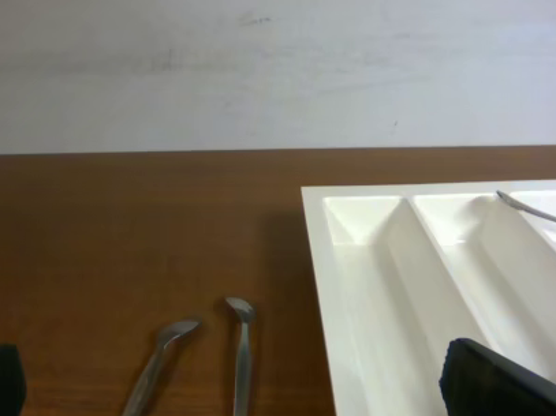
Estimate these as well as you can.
**Question:** From where this photo was taken, how far away is point (265,396)?
**Answer:** 11.1 in

**Question:** Calculate the distance from point (220,239) to point (261,70).
**Answer:** 10.1 in

**Question:** Work out how far point (252,397) is from point (540,164).
**Answer:** 19.0 in

**Question:** Estimate how far from the lens point (351,233) is.
**Answer:** 16.4 in

